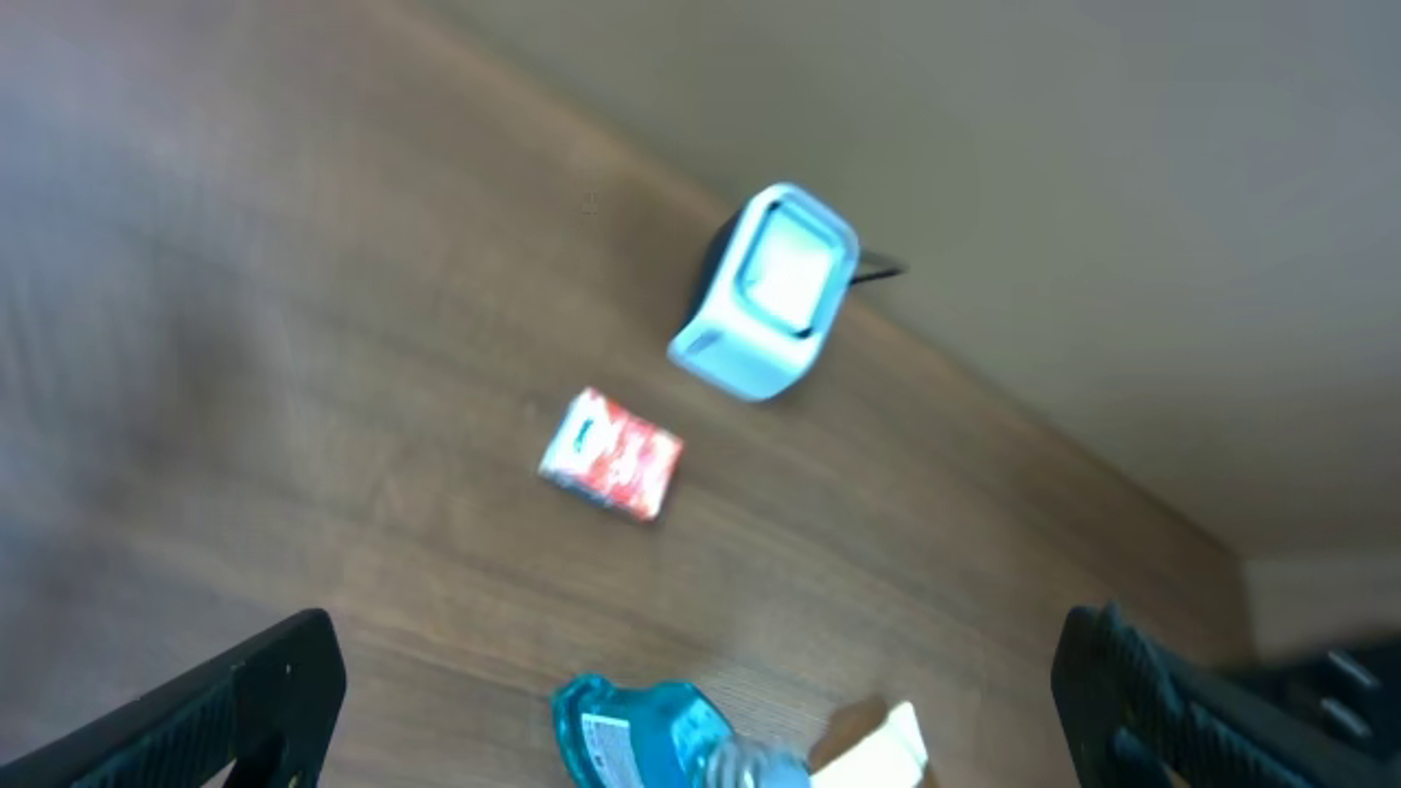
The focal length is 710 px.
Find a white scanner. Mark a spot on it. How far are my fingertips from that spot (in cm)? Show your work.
Where the fingertips would meet: at (695, 646), depth: about 9.5 cm
White scanner: at (784, 250), depth: about 48.5 cm
Ahead = object depth - fingertip depth = 48.5 - 9.5 = 39.0 cm
Right of the fingertips: about 5.7 cm
Down from the fingertips: about -13.3 cm
Straight-line distance = sqrt(ahead^2 + right^2 + down^2) = sqrt(39.0^2 + 5.7^2 + (-13.3)^2) = 41.6 cm
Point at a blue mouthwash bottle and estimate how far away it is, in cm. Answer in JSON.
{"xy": [644, 736], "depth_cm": 29.6}
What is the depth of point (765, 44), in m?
0.463
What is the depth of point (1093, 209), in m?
0.512
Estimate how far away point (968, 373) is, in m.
0.687
